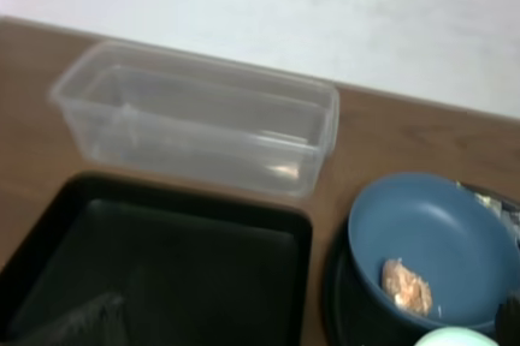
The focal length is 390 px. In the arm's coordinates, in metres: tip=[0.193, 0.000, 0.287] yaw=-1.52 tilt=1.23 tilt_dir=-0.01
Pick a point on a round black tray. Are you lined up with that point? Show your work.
Round black tray: at (370, 338)
Where the gripper would land if lowered straight down: below the image
Offset right in the image ~ 0.112 m
Offset up in the image ~ 0.113 m
Image right, in the arm's axes = (cos(yaw), sin(yaw)) = (cos(-1.52), sin(-1.52)) = (0.051, -0.999)
Image up, in the arm's axes = (-sin(yaw), cos(yaw)) = (0.999, 0.051)
Move = offset right * image right + offset up * image up = 0.112 * (0.051, -0.999) + 0.113 * (0.999, 0.051) = (0.119, -0.106) m
Goal = tip + move = (0.193, 0.000) + (0.119, -0.106) = (0.312, -0.106) m
Length of the move = sqrt(0.119**2 + (-0.106)**2) = 0.159 m
Lined up (within 0.02 m)? 0.159 >= 0.02, so no
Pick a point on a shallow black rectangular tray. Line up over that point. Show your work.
Shallow black rectangular tray: at (201, 256)
Where the gripper would land if lowered straight down: below the image
Offset right in the image ~ -0.071 m
Offset up in the image ~ 0.189 m
Image right, in the arm's axes = (cos(yaw), sin(yaw)) = (cos(-1.52), sin(-1.52)) = (0.051, -0.999)
Image up, in the arm's axes = (-sin(yaw), cos(yaw)) = (0.999, 0.051)
Move = offset right * image right + offset up * image up = -0.071 * (0.051, -0.999) + 0.189 * (0.999, 0.051) = (0.185, 0.081) m
Goal = tip + move = (0.193, 0.000) + (0.185, 0.081) = (0.378, 0.081) m
Length of the move = sqrt(0.185**2 + 0.081**2) = 0.202 m
Lined up before moving (within 0.02 m)? 0.202 >= 0.02, so no
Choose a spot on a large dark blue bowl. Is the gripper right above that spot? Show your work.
Large dark blue bowl: at (421, 222)
Where the gripper would land if lowered straight down: below the image
Offset right in the image ~ 0.193 m
Offset up in the image ~ 0.265 m
Image right, in the arm's axes = (cos(yaw), sin(yaw)) = (cos(-1.52), sin(-1.52)) = (0.051, -0.999)
Image up, in the arm's axes = (-sin(yaw), cos(yaw)) = (0.999, 0.051)
Move = offset right * image right + offset up * image up = 0.193 * (0.051, -0.999) + 0.265 * (0.999, 0.051) = (0.275, -0.179) m
Goal = tip + move = (0.193, 0.000) + (0.275, -0.179) = (0.468, -0.179) m
Length of the move = sqrt(0.275**2 + (-0.179)**2) = 0.328 m
Lined up (within 0.02 m)? 0.328 >= 0.02, so no
